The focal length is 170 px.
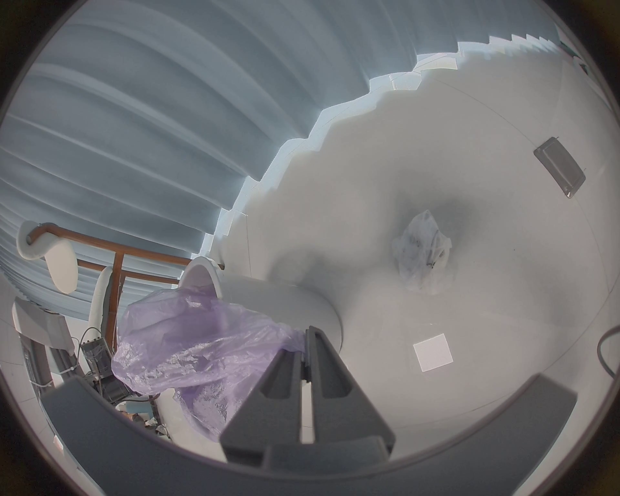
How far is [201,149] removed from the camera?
45.3 centimetres

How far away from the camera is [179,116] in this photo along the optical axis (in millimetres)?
290

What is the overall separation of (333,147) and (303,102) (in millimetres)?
179

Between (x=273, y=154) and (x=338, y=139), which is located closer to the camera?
(x=338, y=139)

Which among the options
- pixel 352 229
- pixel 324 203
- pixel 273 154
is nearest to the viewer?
pixel 352 229

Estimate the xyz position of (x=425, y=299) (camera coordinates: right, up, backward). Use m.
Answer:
(0.181, -0.080, -0.222)

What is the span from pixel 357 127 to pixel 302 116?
0.557 ft

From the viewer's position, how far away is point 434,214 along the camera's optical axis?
0.773ft

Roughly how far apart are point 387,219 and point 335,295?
0.175m

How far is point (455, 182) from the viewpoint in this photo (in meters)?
0.217

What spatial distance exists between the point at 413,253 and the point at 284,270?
0.297 m

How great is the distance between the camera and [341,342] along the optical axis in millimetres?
286

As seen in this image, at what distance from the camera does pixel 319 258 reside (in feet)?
1.187

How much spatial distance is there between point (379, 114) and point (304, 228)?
0.355 metres

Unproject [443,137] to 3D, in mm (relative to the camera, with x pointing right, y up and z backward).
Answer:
(264, 216, -234)

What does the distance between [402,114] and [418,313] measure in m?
0.426

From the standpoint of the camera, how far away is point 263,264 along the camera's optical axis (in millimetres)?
464

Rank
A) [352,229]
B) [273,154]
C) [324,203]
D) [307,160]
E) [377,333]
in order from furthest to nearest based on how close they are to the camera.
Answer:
[273,154]
[307,160]
[324,203]
[352,229]
[377,333]

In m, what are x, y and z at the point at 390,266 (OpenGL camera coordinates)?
(0.140, -0.031, -0.268)

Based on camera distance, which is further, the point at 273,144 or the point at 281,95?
the point at 273,144

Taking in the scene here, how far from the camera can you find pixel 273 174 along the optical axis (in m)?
0.549

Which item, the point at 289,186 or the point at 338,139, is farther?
the point at 289,186

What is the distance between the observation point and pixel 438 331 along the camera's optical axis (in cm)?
19.7
